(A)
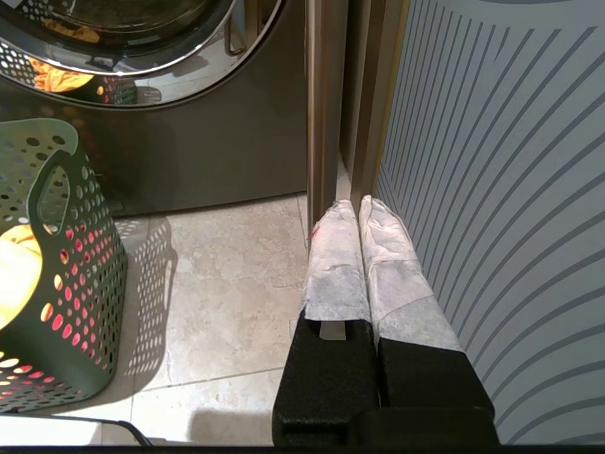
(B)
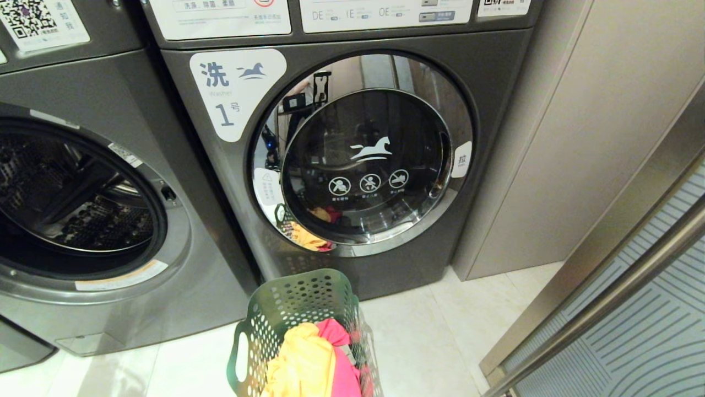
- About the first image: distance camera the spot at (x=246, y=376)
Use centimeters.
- Looks like 71.2 centimeters.
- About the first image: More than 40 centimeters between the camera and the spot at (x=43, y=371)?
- Yep
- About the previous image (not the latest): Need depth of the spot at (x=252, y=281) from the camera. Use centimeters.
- Somewhere near 83.1 centimeters.
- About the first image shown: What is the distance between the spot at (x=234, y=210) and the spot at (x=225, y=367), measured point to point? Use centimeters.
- Best guess: 36.0 centimeters.
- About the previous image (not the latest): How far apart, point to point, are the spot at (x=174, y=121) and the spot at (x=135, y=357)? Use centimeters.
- Straight line: 42.8 centimeters.
